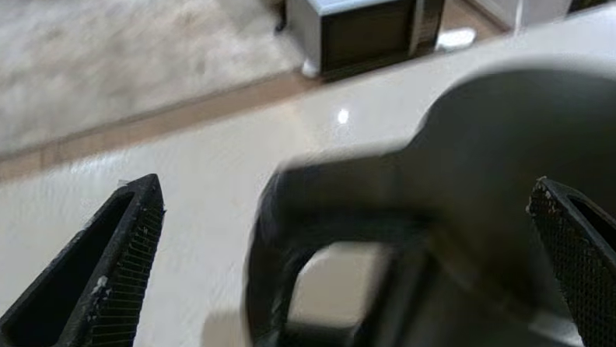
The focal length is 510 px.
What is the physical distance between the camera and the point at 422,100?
47.0 centimetres

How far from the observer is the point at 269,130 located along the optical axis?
45.9cm

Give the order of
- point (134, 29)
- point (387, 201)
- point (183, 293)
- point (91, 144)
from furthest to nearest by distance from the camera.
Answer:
point (134, 29) → point (91, 144) → point (183, 293) → point (387, 201)

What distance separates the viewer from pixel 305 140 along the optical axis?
0.447m

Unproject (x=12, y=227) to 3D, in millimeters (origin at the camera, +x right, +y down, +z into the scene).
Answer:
(-236, 43, 394)

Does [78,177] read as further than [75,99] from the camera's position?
No

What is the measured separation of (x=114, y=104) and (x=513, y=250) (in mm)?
1926

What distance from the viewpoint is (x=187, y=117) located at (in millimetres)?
1812

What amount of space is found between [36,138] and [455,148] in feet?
6.202

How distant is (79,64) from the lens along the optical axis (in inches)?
81.22

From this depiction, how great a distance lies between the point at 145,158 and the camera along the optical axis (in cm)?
44.3

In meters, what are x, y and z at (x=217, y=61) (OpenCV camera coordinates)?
(-0.367, -0.446, 2.055)

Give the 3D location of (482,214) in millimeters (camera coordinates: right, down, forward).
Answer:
(52, 12, 150)

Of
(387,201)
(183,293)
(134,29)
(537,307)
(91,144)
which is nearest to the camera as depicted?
(537,307)

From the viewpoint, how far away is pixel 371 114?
1.515 ft

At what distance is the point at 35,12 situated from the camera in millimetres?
2334

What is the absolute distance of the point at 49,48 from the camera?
2142mm

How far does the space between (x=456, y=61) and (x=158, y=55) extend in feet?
5.924

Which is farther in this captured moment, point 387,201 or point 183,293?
point 183,293

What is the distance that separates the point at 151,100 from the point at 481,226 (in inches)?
73.98

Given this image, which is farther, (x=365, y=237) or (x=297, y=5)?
(x=297, y=5)

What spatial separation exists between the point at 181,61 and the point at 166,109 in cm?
29.5

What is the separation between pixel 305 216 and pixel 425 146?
0.151ft
